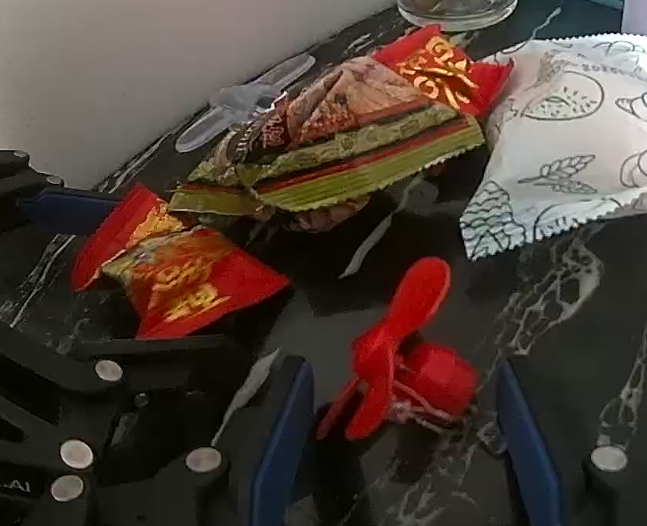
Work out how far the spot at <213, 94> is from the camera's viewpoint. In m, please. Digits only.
0.257
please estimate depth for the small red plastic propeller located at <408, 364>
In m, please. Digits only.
0.120
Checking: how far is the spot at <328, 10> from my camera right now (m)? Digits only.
0.260
